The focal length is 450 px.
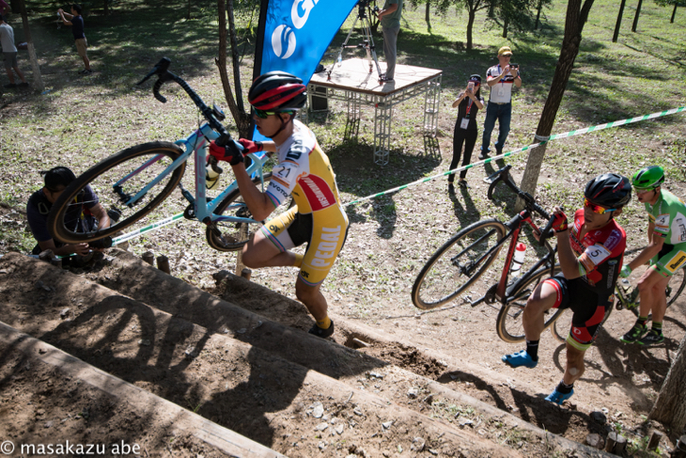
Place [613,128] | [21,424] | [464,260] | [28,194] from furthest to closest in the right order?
[613,128], [28,194], [464,260], [21,424]

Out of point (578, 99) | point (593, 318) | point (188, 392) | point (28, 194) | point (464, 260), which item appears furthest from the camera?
point (578, 99)

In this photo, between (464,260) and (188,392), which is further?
(464,260)

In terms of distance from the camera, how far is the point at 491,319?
6102mm

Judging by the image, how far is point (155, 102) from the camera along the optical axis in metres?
13.0

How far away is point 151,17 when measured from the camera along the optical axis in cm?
2508

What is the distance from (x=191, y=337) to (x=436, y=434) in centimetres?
207

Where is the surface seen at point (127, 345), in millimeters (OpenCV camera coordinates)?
(-1728, 934, 3607)

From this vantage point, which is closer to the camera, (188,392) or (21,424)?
(21,424)

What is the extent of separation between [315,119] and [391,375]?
1005 centimetres

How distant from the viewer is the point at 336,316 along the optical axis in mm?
5332

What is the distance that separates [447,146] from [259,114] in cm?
840

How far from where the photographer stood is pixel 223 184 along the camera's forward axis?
9094 mm

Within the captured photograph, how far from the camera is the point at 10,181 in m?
8.13

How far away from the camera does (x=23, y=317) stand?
384 centimetres

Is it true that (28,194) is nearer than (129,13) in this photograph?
Yes

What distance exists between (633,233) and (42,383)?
840 centimetres

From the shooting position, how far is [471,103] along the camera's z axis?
342 inches

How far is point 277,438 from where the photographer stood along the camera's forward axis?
2.93m

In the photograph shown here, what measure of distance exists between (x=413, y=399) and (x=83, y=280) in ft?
10.6

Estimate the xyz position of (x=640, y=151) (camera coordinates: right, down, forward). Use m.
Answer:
(6.70, -1.74, 10.15)

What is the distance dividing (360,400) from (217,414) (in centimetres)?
100

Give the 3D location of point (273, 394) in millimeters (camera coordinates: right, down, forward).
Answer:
(-499, 1195, 3252)
